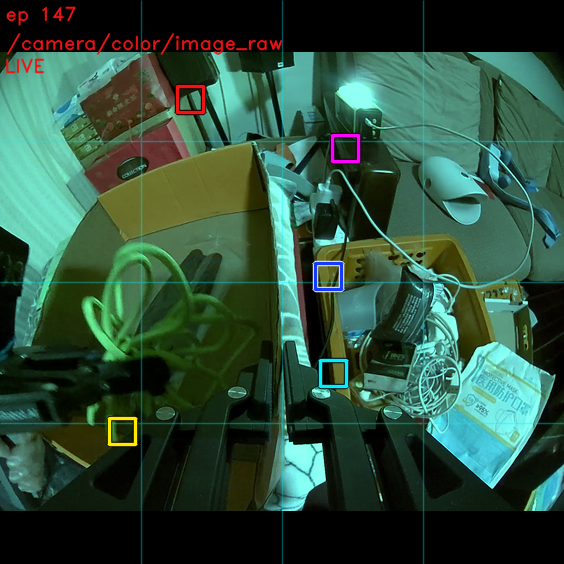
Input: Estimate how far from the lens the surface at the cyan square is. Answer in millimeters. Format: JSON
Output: {"value_mm": 248}
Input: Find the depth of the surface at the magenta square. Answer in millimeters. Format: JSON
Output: {"value_mm": 404}
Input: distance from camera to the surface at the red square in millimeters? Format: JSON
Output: {"value_mm": 666}
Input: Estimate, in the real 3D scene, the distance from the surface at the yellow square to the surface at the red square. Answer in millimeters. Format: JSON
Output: {"value_mm": 1039}
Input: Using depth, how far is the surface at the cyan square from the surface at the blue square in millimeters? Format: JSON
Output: {"value_mm": 127}
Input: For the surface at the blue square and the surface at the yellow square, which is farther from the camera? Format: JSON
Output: {"value": "surface at the blue square"}
